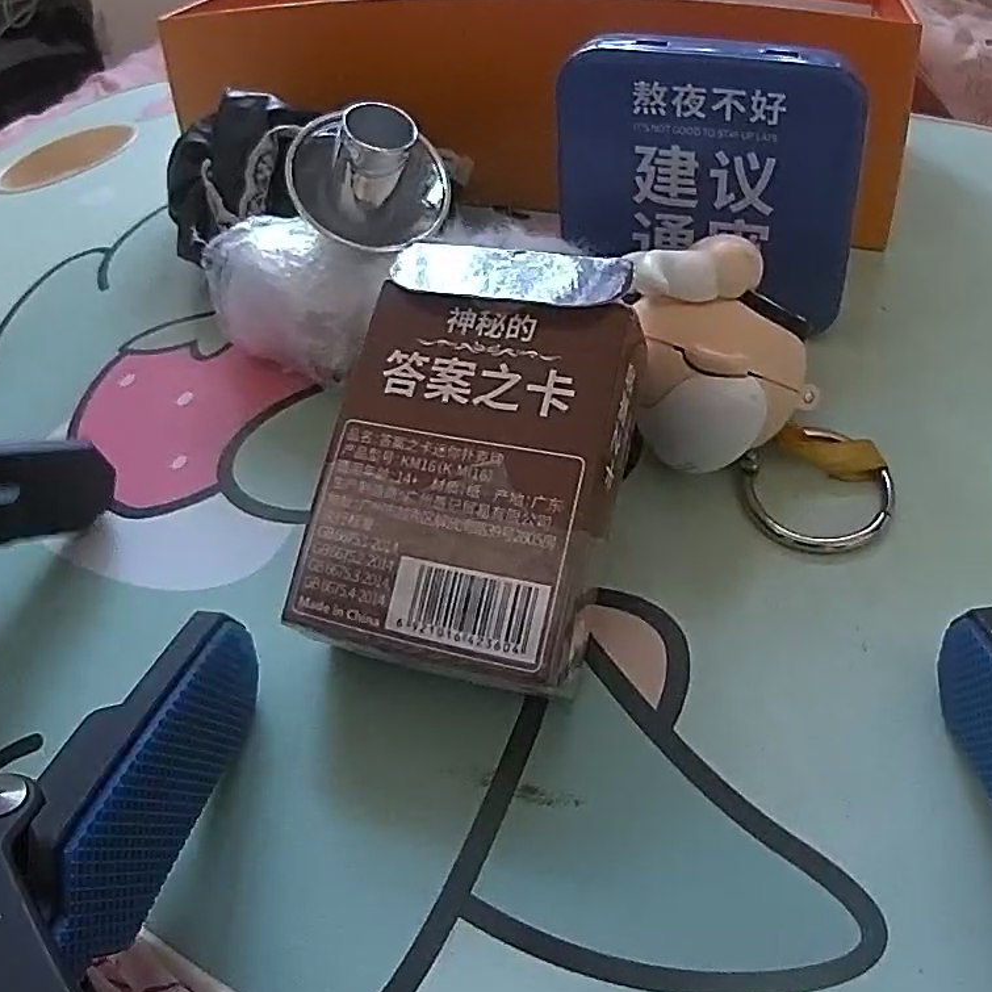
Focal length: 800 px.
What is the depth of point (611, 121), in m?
0.158
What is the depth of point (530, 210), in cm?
23.7
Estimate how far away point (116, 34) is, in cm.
138.4
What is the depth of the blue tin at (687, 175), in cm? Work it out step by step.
Real size: about 6.2 cm
Edge pixels: (558, 160), (855, 195)
Apparent size = sqrt((855 - 558)^2 + (195 - 160)^2) = 299 px
Depth = focal length * real size / apparent size = 800 * 6.2 / 299 = 16.6 cm
